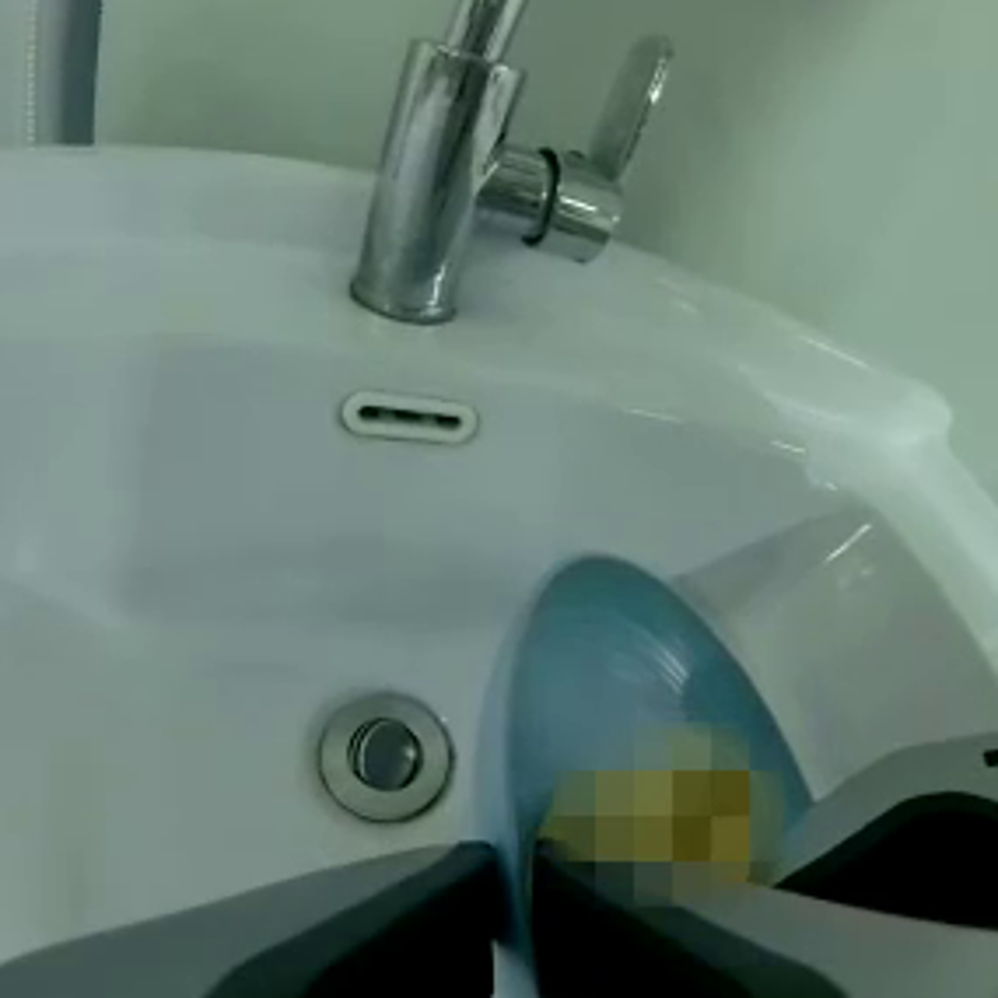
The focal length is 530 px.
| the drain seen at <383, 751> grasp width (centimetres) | 6 |
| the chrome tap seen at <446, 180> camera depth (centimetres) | 17 |
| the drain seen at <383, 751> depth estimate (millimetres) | 238 |
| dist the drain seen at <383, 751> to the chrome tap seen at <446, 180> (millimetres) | 242 |
